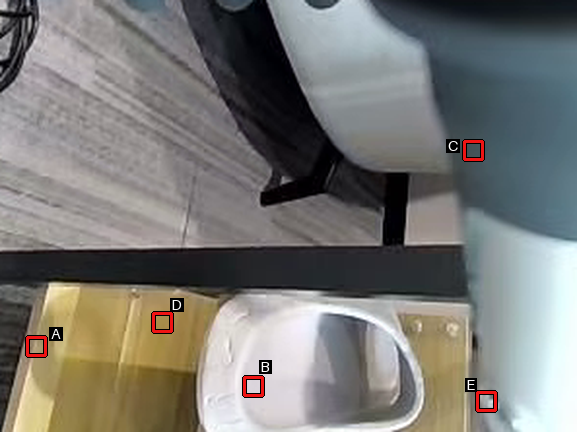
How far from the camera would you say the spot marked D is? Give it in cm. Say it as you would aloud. Fifty-three centimetres
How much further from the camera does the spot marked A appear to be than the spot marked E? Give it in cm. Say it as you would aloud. Thirty centimetres
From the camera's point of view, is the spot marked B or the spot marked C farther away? The spot marked B
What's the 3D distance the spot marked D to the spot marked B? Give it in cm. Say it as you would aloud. Twenty-three centimetres
